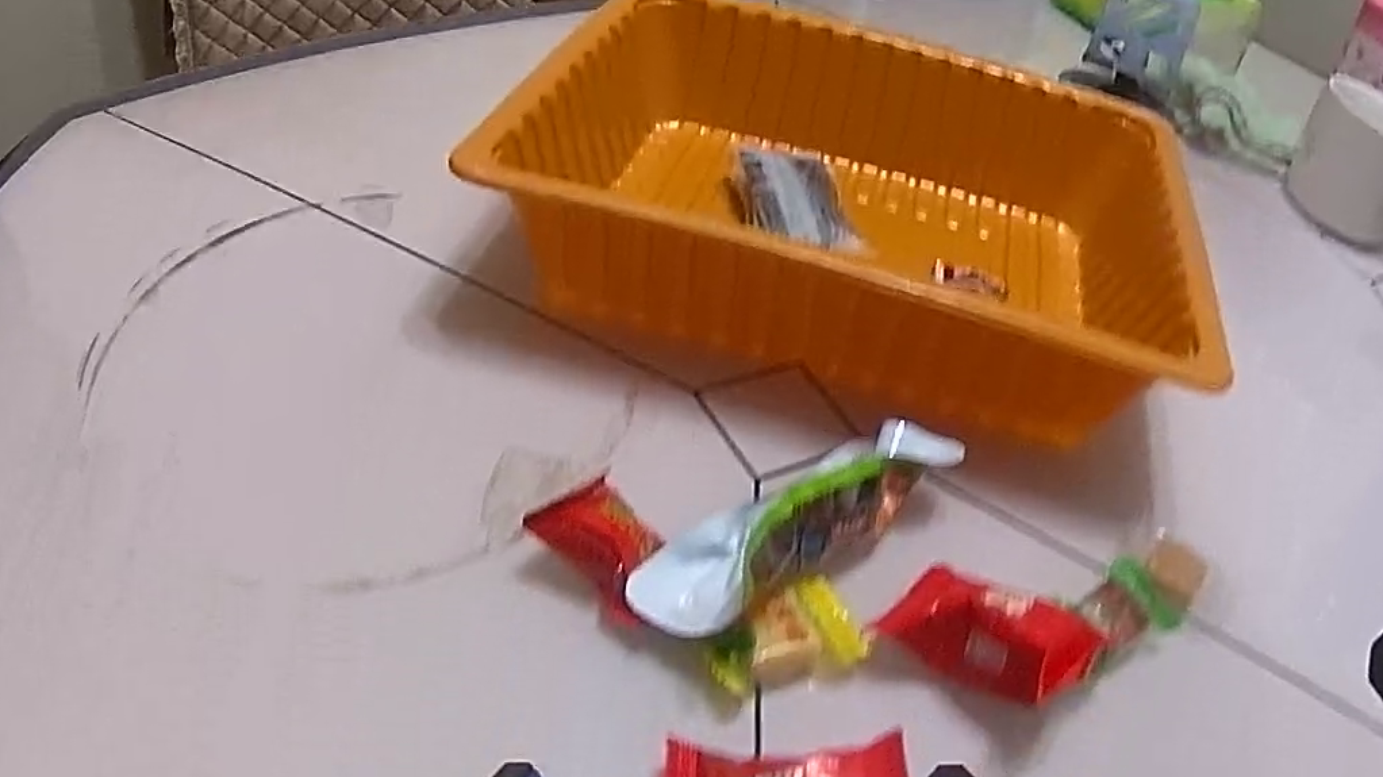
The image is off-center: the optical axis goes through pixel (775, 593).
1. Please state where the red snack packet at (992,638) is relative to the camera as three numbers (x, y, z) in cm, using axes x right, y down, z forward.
(7.0, 2.8, 27.3)
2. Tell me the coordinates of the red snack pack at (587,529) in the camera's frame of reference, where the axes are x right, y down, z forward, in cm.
(-4.3, -0.3, 28.6)
